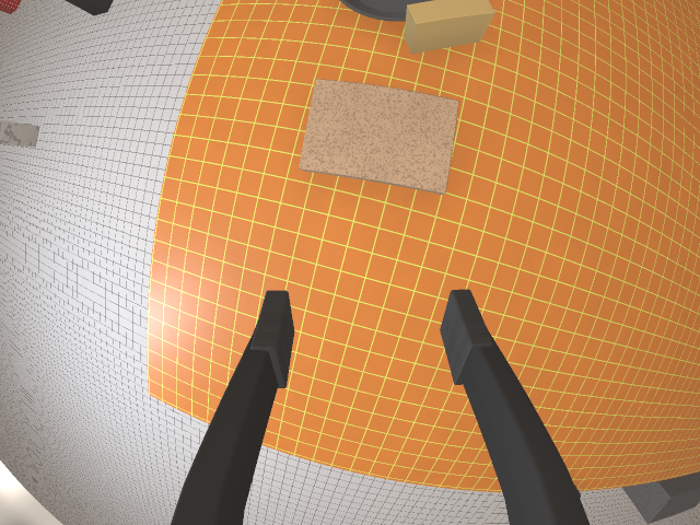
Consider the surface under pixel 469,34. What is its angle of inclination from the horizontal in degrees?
90
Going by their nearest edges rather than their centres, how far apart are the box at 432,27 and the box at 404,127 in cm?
5.0
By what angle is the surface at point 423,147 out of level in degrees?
0
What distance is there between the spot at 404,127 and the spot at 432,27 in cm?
10.1
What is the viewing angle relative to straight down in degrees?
11
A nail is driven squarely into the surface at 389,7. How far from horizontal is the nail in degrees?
88
